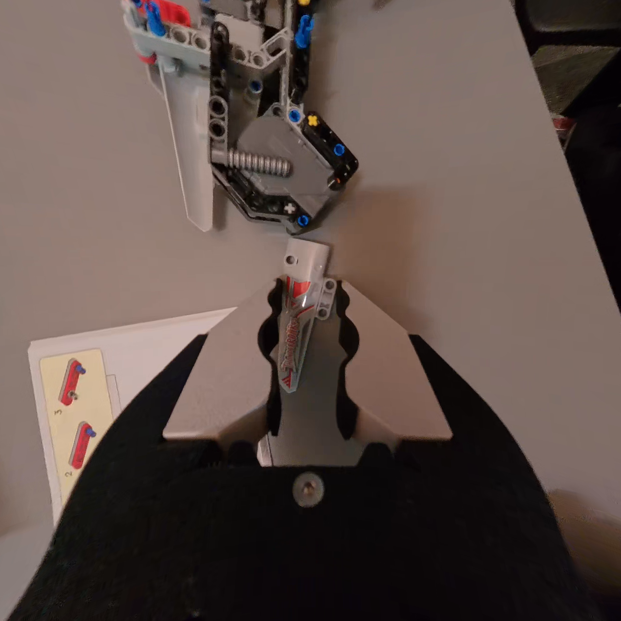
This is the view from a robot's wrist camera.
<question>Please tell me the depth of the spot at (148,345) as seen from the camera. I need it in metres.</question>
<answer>0.153</answer>
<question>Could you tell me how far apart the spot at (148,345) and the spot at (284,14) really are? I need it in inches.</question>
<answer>7.0</answer>
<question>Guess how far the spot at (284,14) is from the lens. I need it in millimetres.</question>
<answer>118</answer>
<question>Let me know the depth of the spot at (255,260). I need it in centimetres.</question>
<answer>15.5</answer>
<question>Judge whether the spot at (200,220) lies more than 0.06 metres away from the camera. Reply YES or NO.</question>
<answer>YES</answer>
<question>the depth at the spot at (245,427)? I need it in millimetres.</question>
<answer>67</answer>
